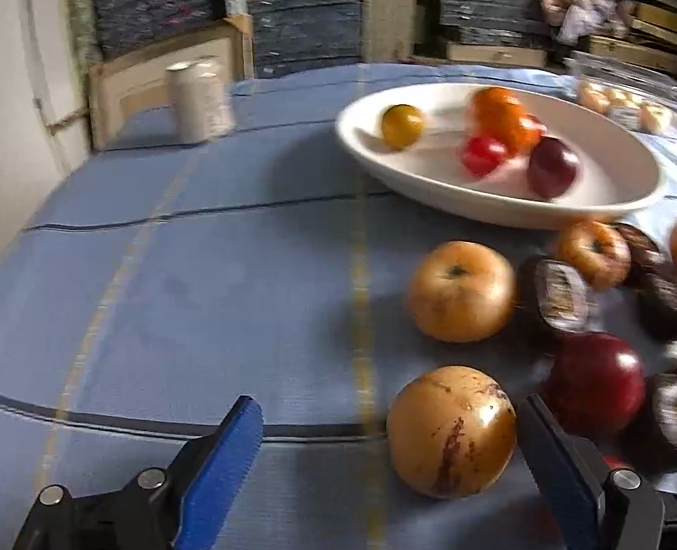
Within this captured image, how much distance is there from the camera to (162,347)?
18.0 centimetres

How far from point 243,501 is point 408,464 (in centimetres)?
6.6

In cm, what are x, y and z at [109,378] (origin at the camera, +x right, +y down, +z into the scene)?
(-11.9, 5.0, 16.8)

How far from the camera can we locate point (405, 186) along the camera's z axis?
0.686 ft

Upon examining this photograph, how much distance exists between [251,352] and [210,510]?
0.320ft

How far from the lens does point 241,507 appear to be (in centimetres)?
11.9

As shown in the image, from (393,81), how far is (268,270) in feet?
1.302

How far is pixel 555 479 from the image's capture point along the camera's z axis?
6.8cm

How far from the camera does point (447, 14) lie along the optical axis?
1042mm

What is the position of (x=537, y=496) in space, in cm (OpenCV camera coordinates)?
(6.8, 7.8, 10.7)

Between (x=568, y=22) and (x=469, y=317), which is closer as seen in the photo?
(x=469, y=317)

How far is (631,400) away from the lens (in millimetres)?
100

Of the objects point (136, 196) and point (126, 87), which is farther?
point (126, 87)

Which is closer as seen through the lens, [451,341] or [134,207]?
[451,341]

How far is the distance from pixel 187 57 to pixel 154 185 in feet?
3.528

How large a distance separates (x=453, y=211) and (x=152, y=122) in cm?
45.8

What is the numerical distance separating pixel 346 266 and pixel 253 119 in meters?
0.294

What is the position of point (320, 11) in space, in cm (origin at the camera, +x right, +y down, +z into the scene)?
(-9.0, -88.7, 108.7)

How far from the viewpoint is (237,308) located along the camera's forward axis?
0.194 metres

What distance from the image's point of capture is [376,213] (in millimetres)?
241

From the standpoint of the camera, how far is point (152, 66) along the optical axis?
3.618ft

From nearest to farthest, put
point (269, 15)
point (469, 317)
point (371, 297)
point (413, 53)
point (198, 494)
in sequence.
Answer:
point (198, 494) → point (469, 317) → point (371, 297) → point (269, 15) → point (413, 53)

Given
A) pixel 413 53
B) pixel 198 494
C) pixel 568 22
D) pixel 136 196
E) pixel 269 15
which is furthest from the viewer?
pixel 413 53
